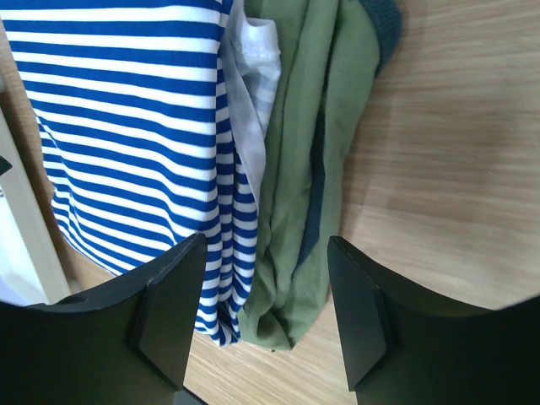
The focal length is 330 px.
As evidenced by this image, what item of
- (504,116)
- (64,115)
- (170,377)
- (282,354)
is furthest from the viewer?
(282,354)

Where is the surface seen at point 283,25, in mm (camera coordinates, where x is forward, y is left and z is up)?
(140, -5, 76)

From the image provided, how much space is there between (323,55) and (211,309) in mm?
129

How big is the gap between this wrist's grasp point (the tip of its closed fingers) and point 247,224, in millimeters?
16

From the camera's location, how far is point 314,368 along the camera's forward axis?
233mm

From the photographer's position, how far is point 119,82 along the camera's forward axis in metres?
0.144

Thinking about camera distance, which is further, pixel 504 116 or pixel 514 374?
pixel 504 116

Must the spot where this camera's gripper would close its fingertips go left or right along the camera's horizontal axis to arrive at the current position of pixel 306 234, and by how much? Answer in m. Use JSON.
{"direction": "right", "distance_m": 0.023}

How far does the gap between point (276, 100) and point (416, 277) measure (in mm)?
109

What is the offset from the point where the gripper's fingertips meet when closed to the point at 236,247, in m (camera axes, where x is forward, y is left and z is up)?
(0.017, 0.015, -0.005)

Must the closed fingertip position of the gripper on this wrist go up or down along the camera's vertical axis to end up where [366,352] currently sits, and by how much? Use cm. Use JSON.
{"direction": "down", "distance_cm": 2.2}

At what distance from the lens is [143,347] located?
0.076 metres

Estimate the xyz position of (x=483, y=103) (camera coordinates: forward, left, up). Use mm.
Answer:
(123, -80, 37)

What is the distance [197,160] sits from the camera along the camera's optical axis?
0.440ft

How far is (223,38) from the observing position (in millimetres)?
128

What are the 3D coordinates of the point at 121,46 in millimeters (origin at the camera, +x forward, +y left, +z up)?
(136, 63, 65)

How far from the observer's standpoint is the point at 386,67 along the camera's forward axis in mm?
139

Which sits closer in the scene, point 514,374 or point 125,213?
point 514,374

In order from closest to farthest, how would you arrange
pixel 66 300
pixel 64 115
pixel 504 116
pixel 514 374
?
pixel 514 374 → pixel 66 300 → pixel 504 116 → pixel 64 115

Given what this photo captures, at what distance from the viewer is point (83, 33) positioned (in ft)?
0.471

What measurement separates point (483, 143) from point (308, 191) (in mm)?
81

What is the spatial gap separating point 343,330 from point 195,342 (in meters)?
0.261

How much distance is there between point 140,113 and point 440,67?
0.125 metres

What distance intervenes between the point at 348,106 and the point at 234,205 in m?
0.068

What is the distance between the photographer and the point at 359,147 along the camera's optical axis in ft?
0.520

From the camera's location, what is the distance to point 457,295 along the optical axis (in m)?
0.153

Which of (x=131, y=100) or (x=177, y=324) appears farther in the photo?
(x=131, y=100)
